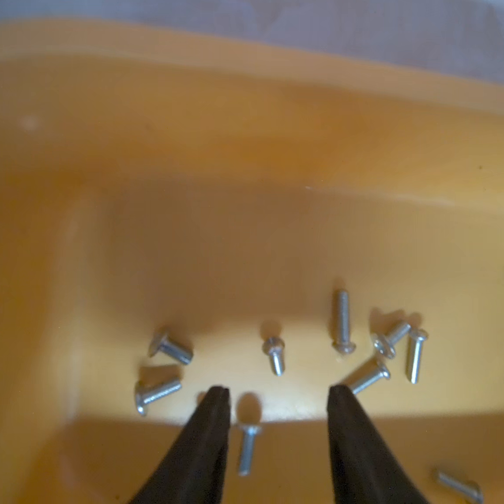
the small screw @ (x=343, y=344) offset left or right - 1 in to the right.
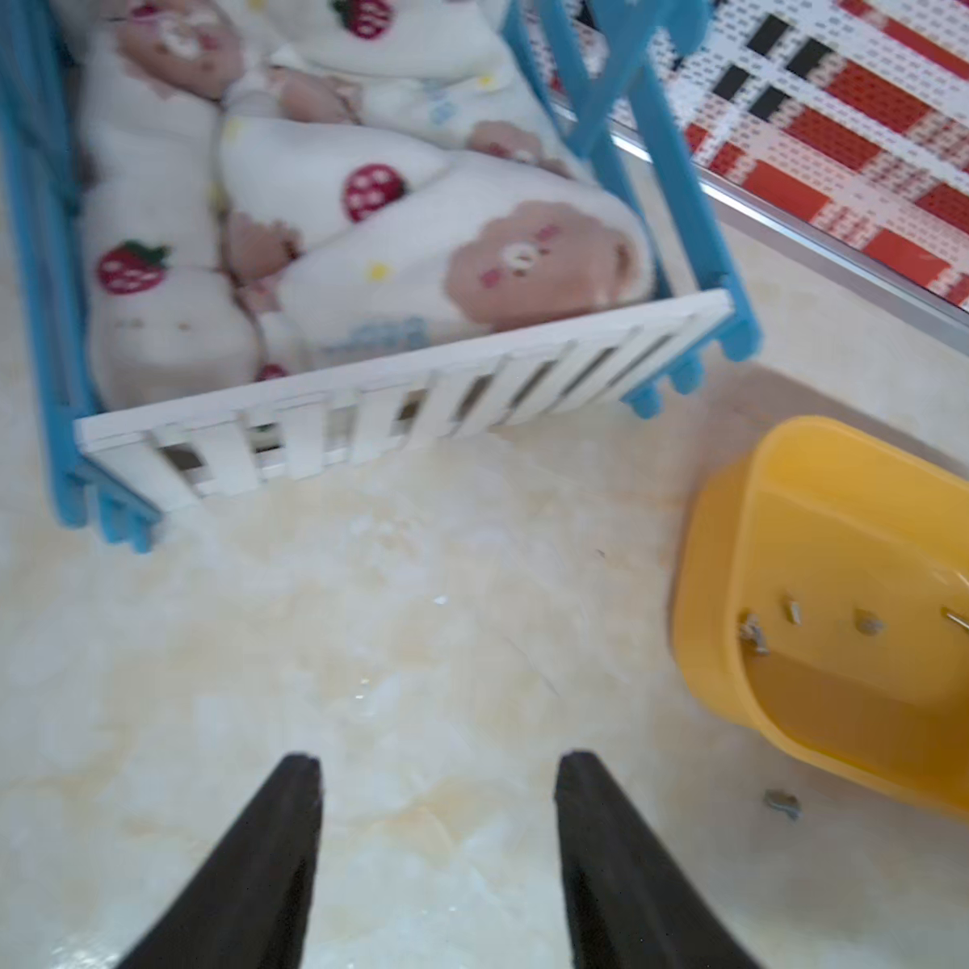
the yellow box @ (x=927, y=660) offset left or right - 12 in to the right.
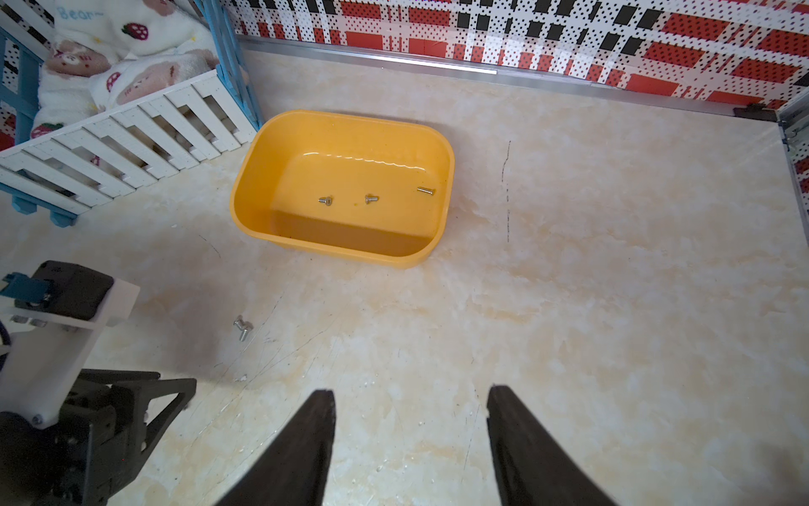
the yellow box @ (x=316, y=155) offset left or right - 5 in to the left.
